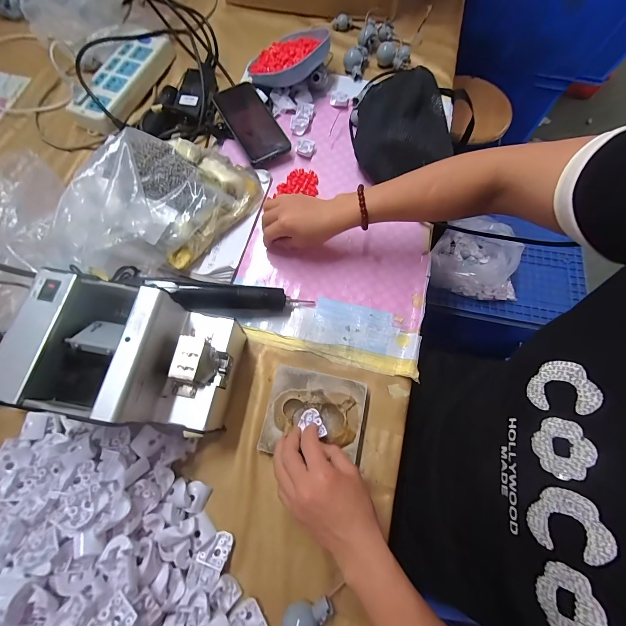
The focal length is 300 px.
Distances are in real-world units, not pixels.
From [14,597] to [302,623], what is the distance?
0.256m

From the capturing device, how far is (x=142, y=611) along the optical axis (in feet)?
0.922

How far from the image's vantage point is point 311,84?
1.922 ft

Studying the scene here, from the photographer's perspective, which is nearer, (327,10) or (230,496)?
(230,496)

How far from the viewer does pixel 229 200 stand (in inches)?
18.15

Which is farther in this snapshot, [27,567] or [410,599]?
[27,567]

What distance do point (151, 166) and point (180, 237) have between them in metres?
0.111

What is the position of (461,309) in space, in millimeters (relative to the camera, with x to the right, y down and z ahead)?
(418, -9, 849)

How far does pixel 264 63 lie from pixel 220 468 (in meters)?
0.685

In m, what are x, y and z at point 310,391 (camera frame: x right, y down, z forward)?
(-0.003, 0.097, 0.372)

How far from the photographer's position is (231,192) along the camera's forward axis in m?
0.461

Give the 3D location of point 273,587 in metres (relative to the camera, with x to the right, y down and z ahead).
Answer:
(-0.044, 0.302, 0.332)

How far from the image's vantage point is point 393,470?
1.205ft

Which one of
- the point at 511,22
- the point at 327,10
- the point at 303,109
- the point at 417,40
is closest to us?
the point at 303,109

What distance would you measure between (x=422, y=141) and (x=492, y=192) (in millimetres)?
188

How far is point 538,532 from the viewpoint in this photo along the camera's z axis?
176mm

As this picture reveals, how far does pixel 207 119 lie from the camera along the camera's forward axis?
1.758 feet

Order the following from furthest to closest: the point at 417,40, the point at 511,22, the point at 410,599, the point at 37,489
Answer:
the point at 511,22
the point at 417,40
the point at 37,489
the point at 410,599

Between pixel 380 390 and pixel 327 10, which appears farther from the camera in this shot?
pixel 327 10

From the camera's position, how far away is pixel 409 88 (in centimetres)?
49.2

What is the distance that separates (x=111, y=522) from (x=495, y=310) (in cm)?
92.4

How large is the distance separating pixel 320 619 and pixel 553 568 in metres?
0.251

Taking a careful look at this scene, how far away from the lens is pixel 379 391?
0.402 m
